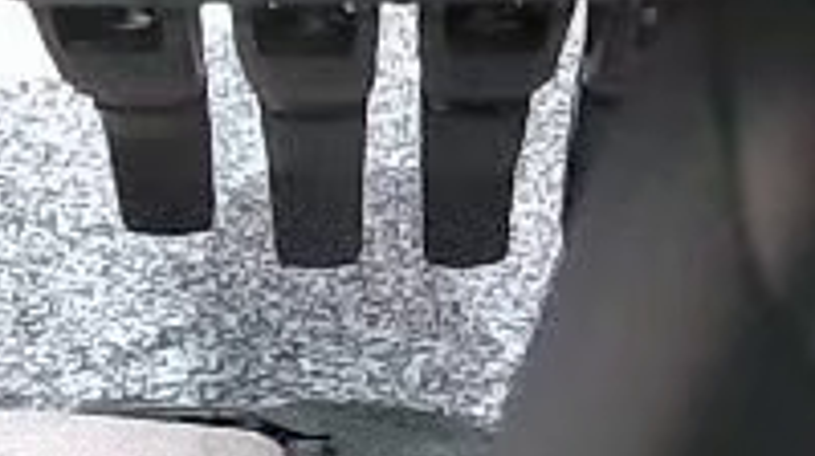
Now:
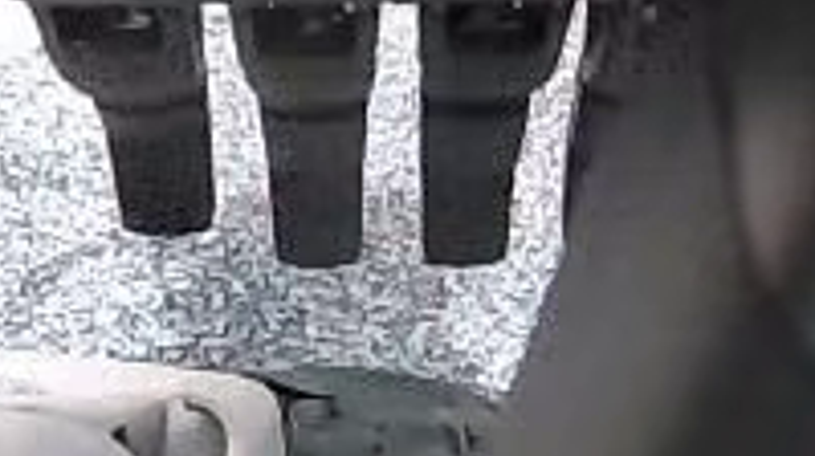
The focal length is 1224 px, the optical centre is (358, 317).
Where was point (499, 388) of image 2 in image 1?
[495, 417]
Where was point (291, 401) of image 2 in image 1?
[292, 445]
